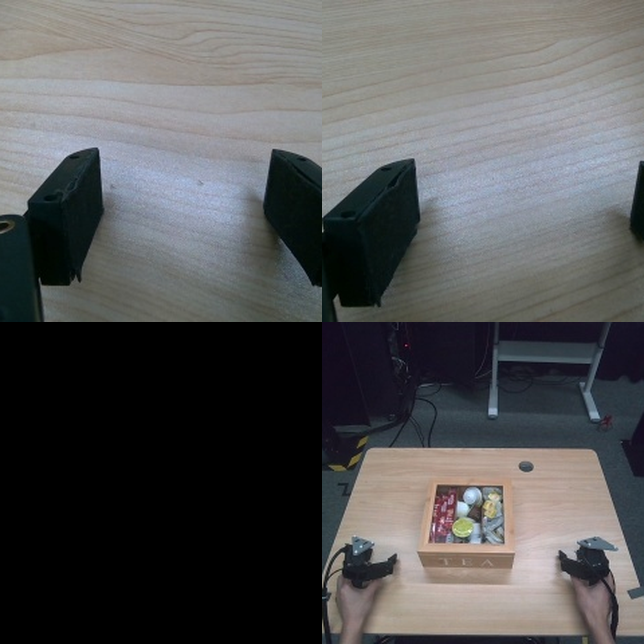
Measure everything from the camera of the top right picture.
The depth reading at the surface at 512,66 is 14.0cm.
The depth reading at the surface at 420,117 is 12.7cm.
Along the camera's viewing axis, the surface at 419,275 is 9.6cm out.
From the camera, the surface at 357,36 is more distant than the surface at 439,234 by 5.1cm.
